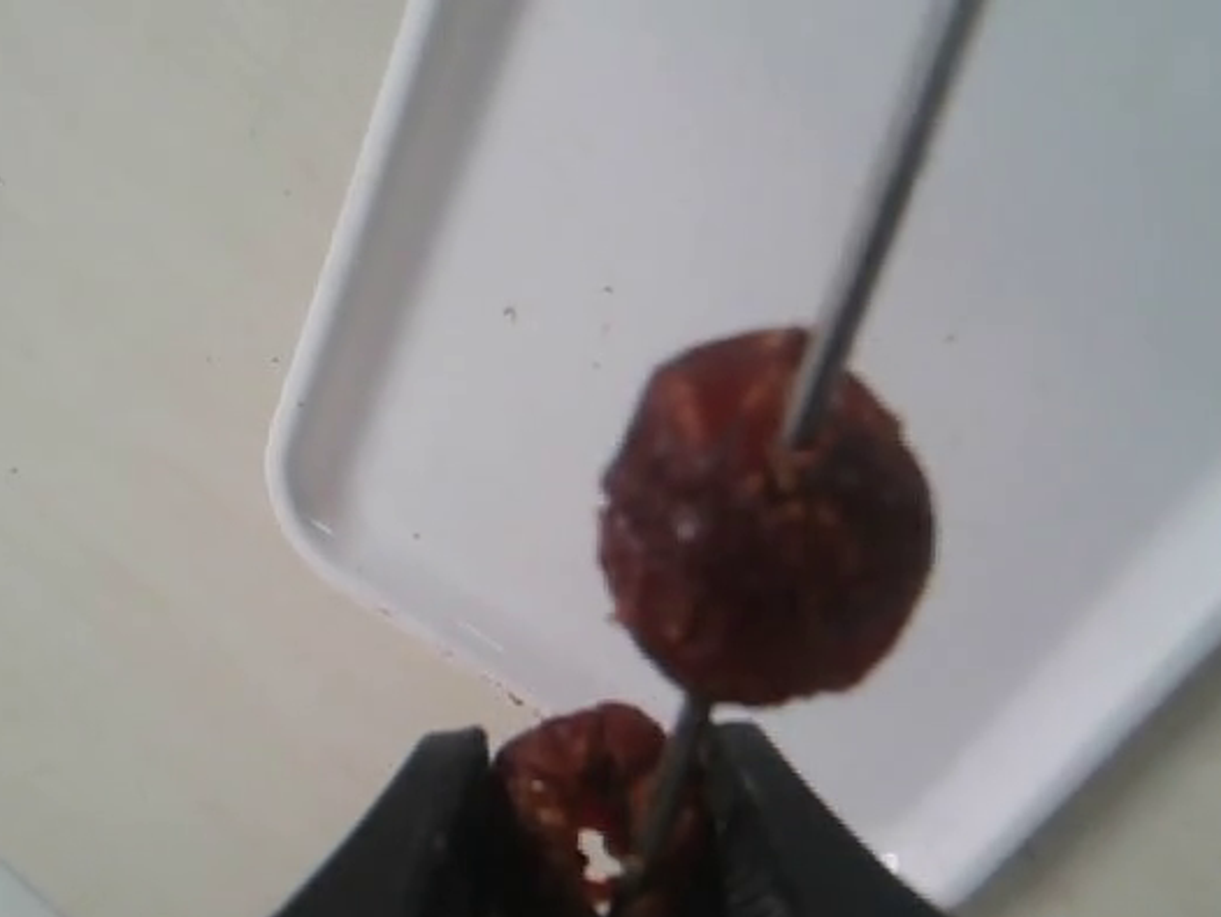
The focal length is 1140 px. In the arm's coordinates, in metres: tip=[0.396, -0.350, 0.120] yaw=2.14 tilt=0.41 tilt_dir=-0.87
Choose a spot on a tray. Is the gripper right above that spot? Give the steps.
Tray: pixel (602, 184)
Spot straight below the gripper: (590, 809)
Gap right in the picture: about -0.052 m
Gap up in the picture: about 0.044 m
Picture right, in the arm's axes = (cos(yaw), sin(yaw)) = (cos(2.14), sin(2.14)) = (-0.539, 0.842)
Picture up, in the arm's axes = (-sin(yaw), cos(yaw)) = (-0.842, -0.539)
Move = gap right * picture right + gap up * picture up = -0.052 * (-0.539, 0.842) + 0.044 * (-0.842, -0.539) = (-0.009, -0.068) m
Goal = tip + move = (0.396, -0.350) + (-0.009, -0.068) = (0.387, -0.418) m
Distance to move = sqrt((-0.009)^2 + (-0.068)^2) = 0.069 m
Lined up (within 0.02 m)? 0.069 >= 0.02, so no
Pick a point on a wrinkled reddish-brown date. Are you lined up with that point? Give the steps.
Wrinkled reddish-brown date: pixel (767, 567)
Spot straight below the gripper: (590, 809)
Gap right in the picture: about 0.020 m
Gap up in the picture: about 0.039 m
Picture right, in the arm's axes = (cos(yaw), sin(yaw)) = (cos(2.14), sin(2.14)) = (-0.539, 0.842)
Picture up, in the arm's axes = (-sin(yaw), cos(yaw)) = (-0.842, -0.539)
Move = gap right * picture right + gap up * picture up = 0.020 * (-0.539, 0.842) + 0.039 * (-0.842, -0.539) = (-0.044, -0.004) m
Goal = tip + move = (0.396, -0.350) + (-0.044, -0.004) = (0.352, -0.354) m
Distance to move = sqrt((-0.044)^2 + (-0.004)^2) = 0.044 m
Lined up (within 0.02 m)? 0.044 >= 0.02, so no
